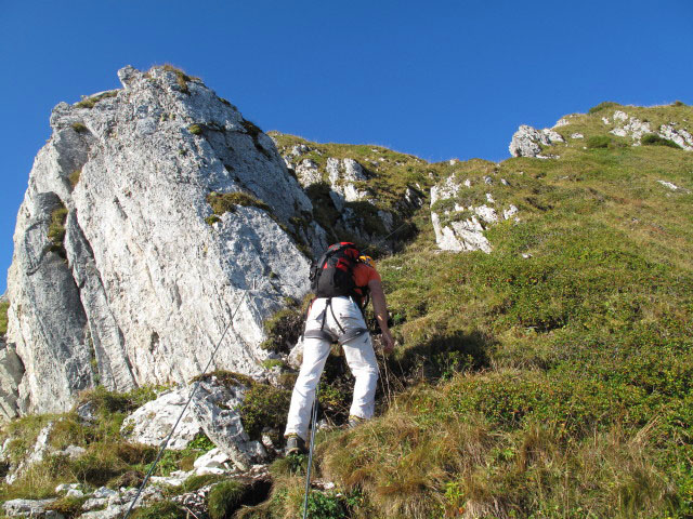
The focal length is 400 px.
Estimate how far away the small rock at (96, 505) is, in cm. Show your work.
Opposite edges: (82, 505), (106, 503)
True size ≈ 31.3 cm
Size in pixels = √((106 − 82)² + (505 − 503)²) = 24 px
Depth = focal length × true size / size in pixels = 400 × 31.3 / 24 = 521.7 cm
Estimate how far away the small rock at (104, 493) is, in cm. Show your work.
Opposite edges: (93, 492), (116, 493)
True size ≈ 31.8 cm
Size in pixels = √((116 − 93)² + (493 − 492)²) = 23 px
Depth = focal length × true size / size in pixels = 400 × 31.8 / 23 = 553.0 cm
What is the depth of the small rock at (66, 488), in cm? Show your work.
Opposite edges: (54, 489), (81, 489)
True size ≈ 39.9 cm
Size in pixels = 81 − 54 = 27 px
Depth = focal length × true size / size in pixels = 400 × 39.9 / 27 = 591.1 cm
